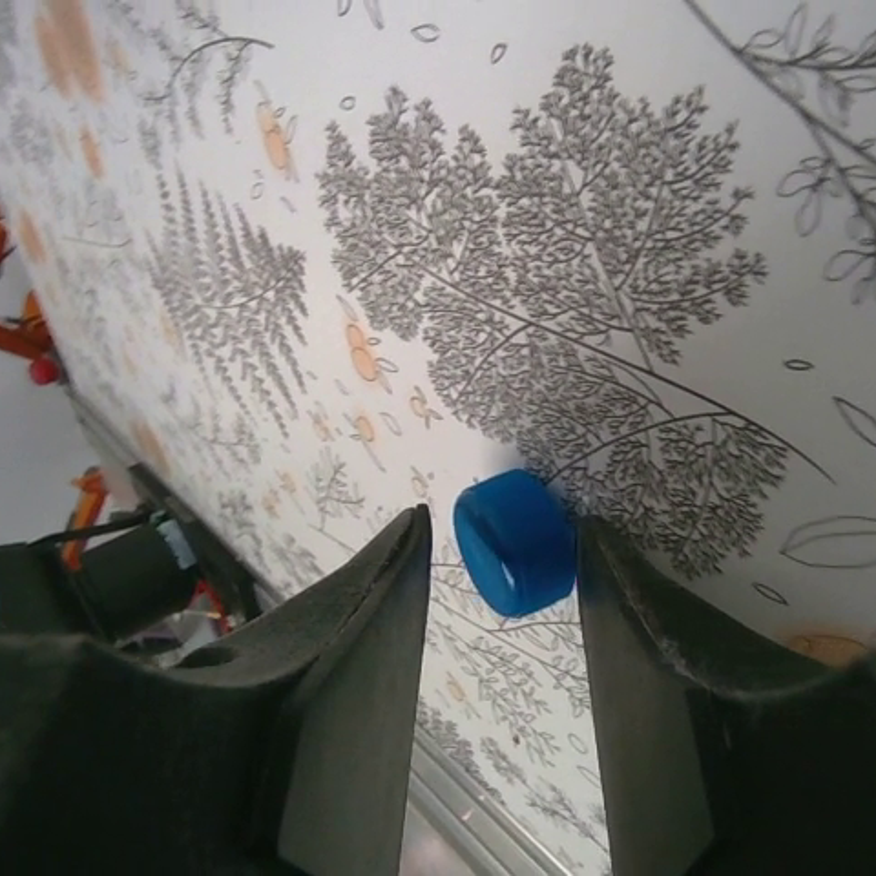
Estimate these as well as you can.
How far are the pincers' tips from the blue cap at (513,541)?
0.5cm
